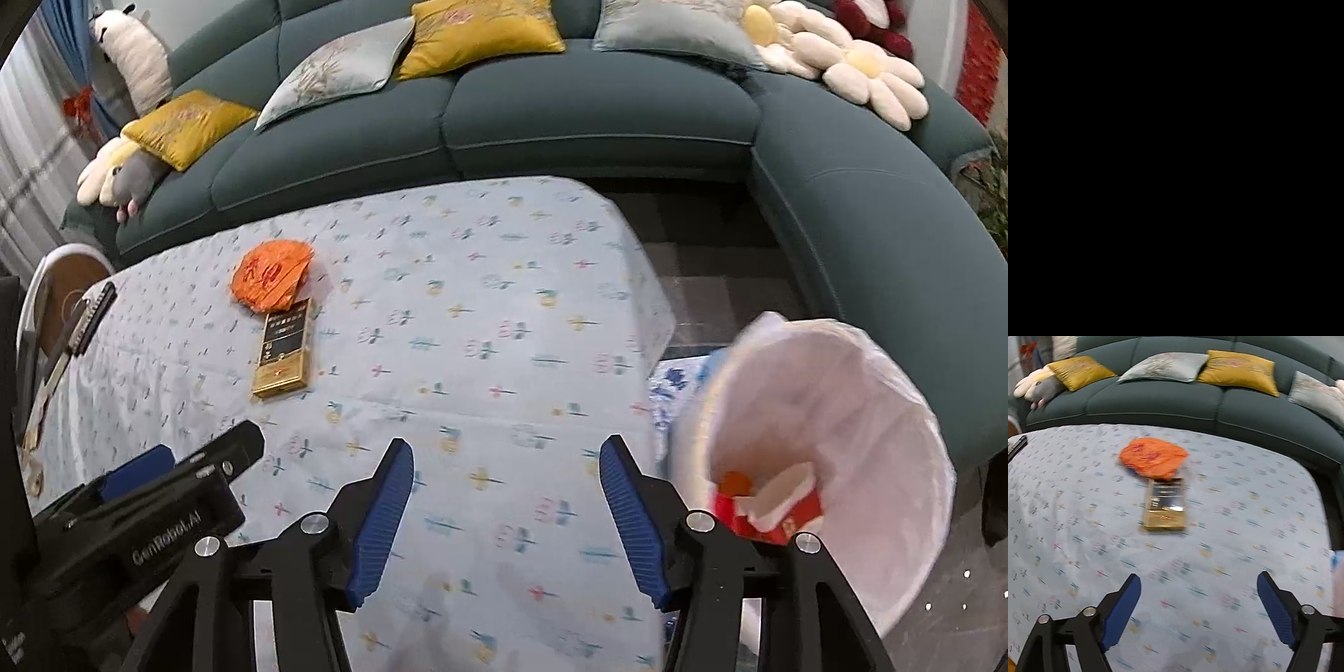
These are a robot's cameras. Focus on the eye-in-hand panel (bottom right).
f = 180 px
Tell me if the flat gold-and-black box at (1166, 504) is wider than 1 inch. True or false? True.
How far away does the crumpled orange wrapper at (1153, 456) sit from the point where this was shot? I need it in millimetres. 300 millimetres.
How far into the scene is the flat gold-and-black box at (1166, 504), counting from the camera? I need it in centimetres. 26.5 centimetres.
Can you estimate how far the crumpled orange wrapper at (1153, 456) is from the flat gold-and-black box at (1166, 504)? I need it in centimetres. 10.3 centimetres.
